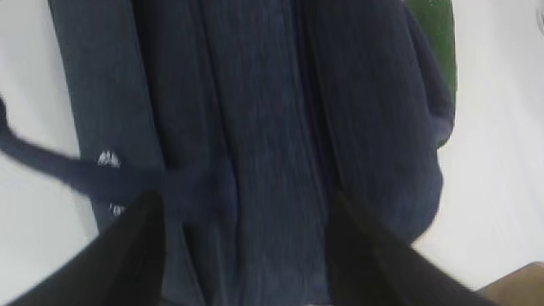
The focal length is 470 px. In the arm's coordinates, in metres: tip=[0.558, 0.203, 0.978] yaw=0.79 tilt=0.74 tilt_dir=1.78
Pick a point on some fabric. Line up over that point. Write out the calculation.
Fabric: at (247, 56)
Spot straight below the gripper: (95, 219)
Error right in the picture ≈ 0.016 m
Error up in the picture ≈ 0.059 m
Picture right, in the arm's axes = (cos(yaw), sin(yaw)) = (cos(0.79), sin(0.79)) = (0.704, 0.710)
Picture up, in the arm's axes = (-sin(yaw), cos(yaw)) = (-0.710, 0.704)
Move = error right × picture right + error up × picture up = 0.016 × (0.704, 0.710) + 0.059 × (-0.710, 0.704) = (-0.031, 0.053) m
Goal = tip + move = (0.558, 0.203) + (-0.031, 0.053) = (0.527, 0.256) m
Distance to move = √((-0.031)² + 0.053²) = 0.061 m
Lined up before the move (within 0.02 m)? 0.061 ≥ 0.02, so no
